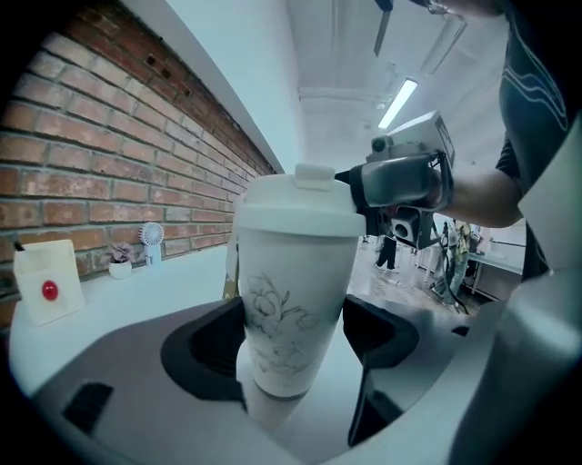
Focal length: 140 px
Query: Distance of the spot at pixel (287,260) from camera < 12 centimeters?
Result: Yes
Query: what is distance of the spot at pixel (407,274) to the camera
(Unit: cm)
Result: The spot at pixel (407,274) sits about 236.6 centimeters away.
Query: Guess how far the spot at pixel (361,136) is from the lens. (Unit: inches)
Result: Estimated at 97.8 inches.
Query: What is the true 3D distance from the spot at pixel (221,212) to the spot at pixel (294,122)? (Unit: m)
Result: Looks like 1.549 meters.
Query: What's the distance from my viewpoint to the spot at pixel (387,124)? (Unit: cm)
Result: Roughly 174.9 centimeters from the viewpoint.
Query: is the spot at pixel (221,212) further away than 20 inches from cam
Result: Yes
